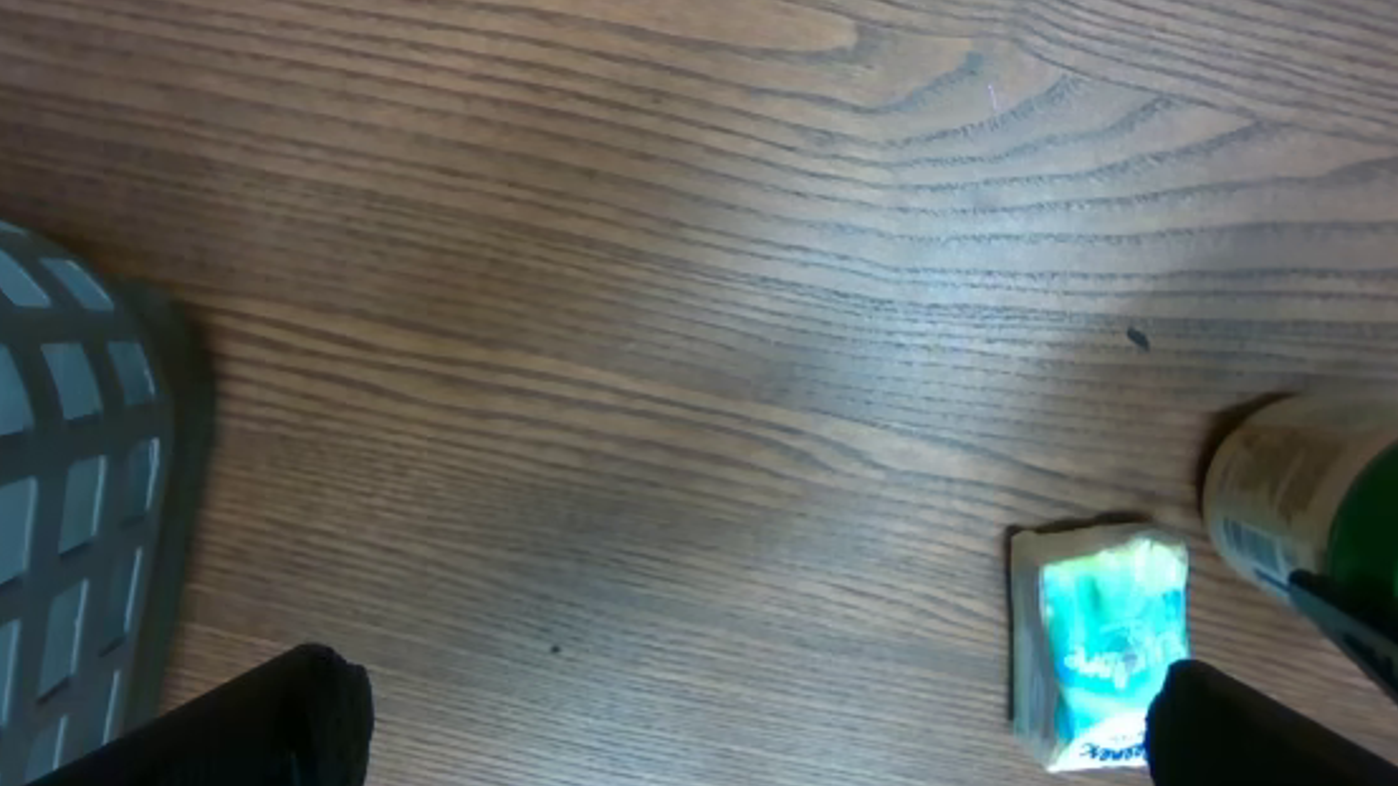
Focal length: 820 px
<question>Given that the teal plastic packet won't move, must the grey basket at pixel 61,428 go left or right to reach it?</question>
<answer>right</answer>
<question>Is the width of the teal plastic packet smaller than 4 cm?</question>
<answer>no</answer>
